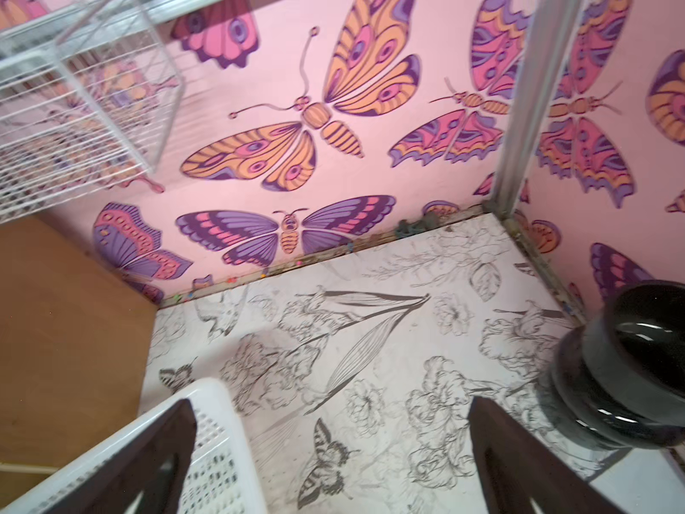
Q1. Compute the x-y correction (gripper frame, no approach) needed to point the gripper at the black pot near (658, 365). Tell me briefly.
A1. Shift 28.0 centimeters right and 10.5 centimeters down.

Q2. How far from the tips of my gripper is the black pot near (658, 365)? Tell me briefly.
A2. Distance is 32.4 centimeters.

